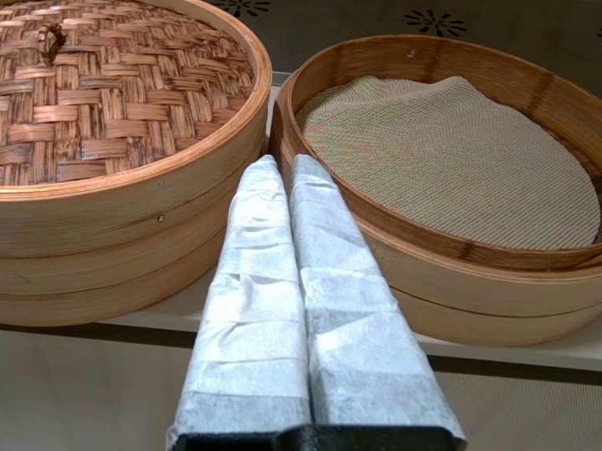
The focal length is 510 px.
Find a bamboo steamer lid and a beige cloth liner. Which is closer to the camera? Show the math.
Bamboo steamer lid: pixel (47, 92), depth: about 29.8 cm
Beige cloth liner: pixel (443, 163), depth: about 39.1 cm
Depths: 29.8 < 39.1
Answer: bamboo steamer lid
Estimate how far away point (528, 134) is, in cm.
42.5
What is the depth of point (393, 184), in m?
0.37
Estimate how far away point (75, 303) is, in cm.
29.1
